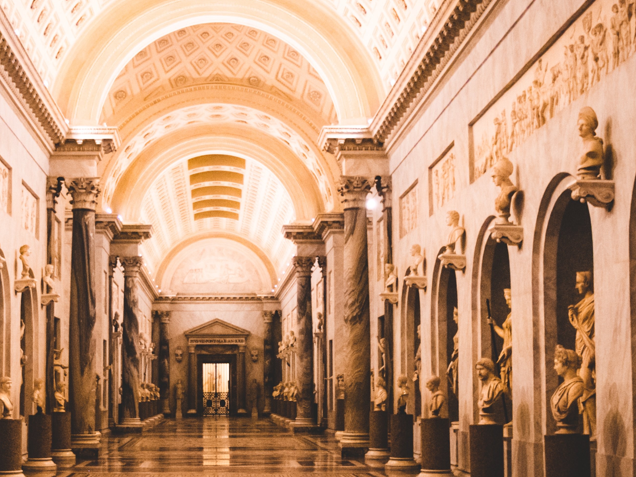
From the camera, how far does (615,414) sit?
9.60 meters

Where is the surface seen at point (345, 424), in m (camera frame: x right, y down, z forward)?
(0.62, 4.23, 21.11)

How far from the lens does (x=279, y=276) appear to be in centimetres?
5131

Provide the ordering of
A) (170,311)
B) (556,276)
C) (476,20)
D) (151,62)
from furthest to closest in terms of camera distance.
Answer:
1. (170,311)
2. (151,62)
3. (476,20)
4. (556,276)

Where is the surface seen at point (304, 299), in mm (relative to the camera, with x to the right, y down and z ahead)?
(-558, 2310, 35196)

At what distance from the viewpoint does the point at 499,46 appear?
550 inches

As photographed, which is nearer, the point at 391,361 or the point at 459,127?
the point at 459,127

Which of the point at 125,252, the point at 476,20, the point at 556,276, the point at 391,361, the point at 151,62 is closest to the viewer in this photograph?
the point at 556,276

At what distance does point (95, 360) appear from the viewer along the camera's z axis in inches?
852

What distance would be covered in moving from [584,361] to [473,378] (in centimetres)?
442

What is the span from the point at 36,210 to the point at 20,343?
3574mm

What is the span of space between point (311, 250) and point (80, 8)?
14985 mm

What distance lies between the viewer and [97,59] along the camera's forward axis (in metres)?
21.7

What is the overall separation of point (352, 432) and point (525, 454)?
8716 millimetres

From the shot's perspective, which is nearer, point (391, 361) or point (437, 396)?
point (437, 396)

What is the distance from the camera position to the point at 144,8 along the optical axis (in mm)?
21940

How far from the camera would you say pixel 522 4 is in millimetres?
12976

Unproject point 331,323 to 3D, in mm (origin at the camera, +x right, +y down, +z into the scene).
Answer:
(382, 2638, 28997)

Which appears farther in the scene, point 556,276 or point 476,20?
point 476,20

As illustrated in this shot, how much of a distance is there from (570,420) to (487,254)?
4.66m

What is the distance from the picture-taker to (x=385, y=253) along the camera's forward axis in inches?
847

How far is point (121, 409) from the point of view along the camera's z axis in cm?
3325

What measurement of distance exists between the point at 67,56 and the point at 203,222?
2905 cm
